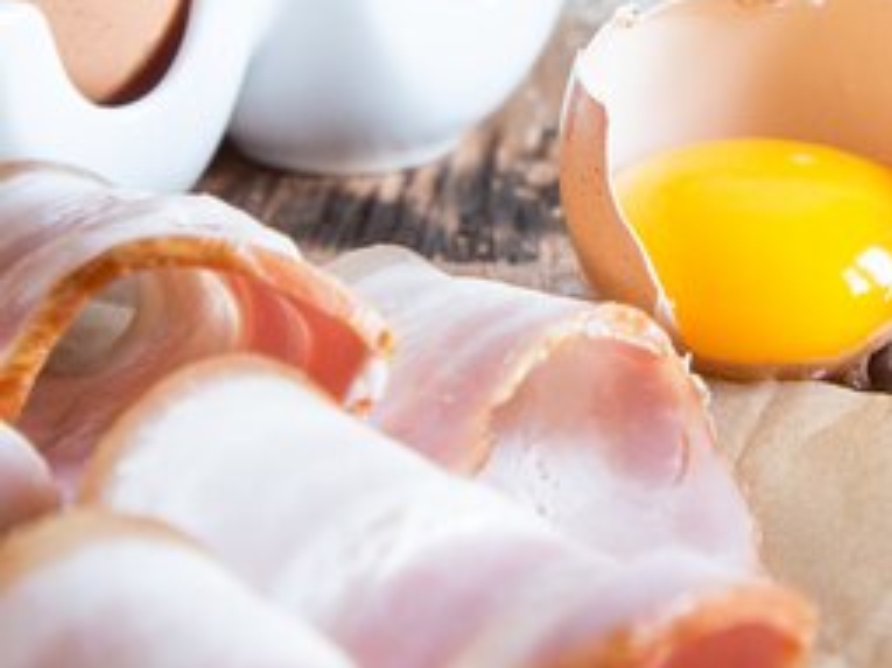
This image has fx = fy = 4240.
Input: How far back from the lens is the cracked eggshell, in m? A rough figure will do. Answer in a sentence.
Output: From the lens, the cracked eggshell is about 0.50 m away.
